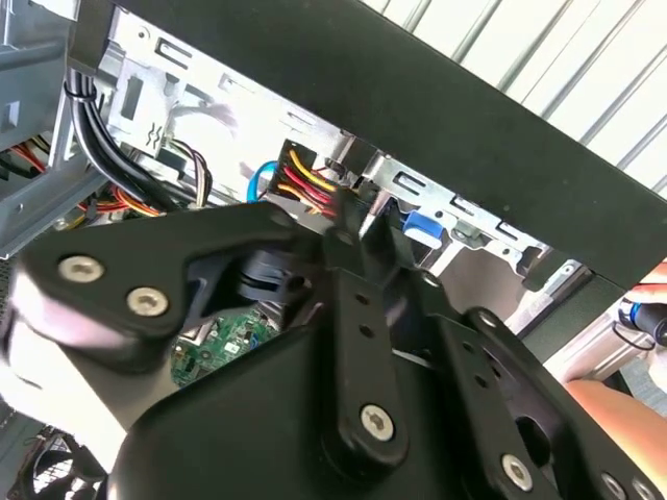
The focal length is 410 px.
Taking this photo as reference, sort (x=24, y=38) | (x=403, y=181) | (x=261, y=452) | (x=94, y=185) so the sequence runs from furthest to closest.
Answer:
(x=94, y=185) > (x=24, y=38) > (x=403, y=181) > (x=261, y=452)

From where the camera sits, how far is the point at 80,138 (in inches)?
7.34

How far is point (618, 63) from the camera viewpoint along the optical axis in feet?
0.945

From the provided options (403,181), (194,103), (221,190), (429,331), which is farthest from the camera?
(221,190)

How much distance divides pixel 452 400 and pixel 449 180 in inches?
3.39

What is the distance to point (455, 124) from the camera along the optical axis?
136 mm

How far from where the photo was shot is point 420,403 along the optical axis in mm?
83

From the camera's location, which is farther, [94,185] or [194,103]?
[194,103]

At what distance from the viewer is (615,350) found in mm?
417

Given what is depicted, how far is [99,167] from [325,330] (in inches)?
6.89

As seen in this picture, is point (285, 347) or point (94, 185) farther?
point (94, 185)

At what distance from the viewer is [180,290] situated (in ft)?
0.250

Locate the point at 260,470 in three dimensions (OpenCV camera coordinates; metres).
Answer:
(-0.010, 0.032, 0.058)

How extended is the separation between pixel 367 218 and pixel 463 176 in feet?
0.158

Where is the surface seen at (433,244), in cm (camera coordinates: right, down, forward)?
(4.2, -0.1, 17.3)

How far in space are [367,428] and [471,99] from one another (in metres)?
0.109

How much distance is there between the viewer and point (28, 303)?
0.216 ft

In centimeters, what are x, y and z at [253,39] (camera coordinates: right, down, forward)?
(-2.4, -6.4, 12.5)

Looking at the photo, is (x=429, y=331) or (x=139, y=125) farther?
(x=139, y=125)

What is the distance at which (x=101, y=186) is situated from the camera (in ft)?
0.998

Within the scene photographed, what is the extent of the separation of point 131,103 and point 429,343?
0.233 m

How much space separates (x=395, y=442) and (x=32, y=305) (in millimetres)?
61

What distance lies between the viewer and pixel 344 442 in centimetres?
6.0
